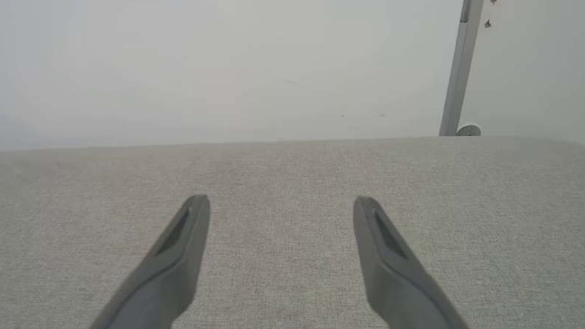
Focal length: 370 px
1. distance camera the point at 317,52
55.6 cm
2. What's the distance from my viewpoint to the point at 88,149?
47.0 cm
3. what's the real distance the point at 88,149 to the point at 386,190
37.8 cm
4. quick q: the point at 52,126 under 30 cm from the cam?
no
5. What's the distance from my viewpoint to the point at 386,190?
34.9 cm
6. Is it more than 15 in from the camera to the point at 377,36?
yes
